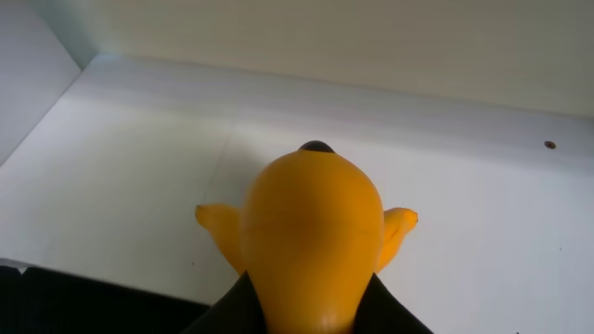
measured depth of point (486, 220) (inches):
7.6
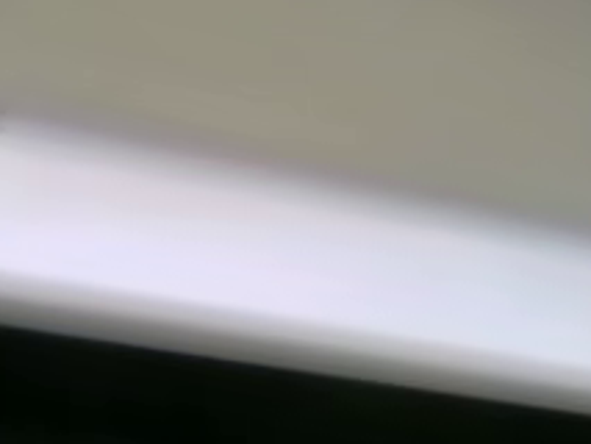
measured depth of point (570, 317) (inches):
17.3
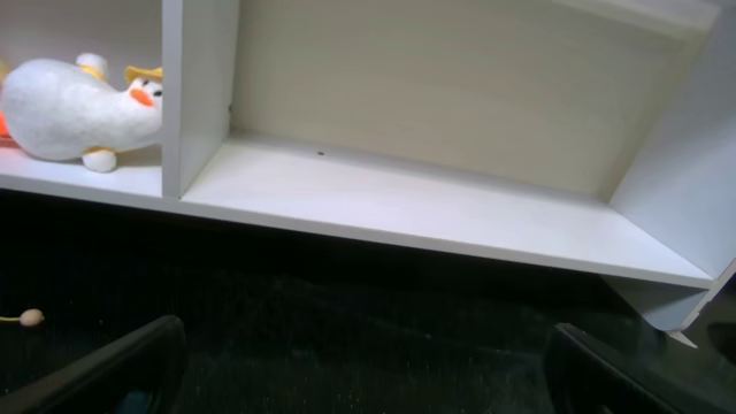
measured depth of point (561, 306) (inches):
18.1
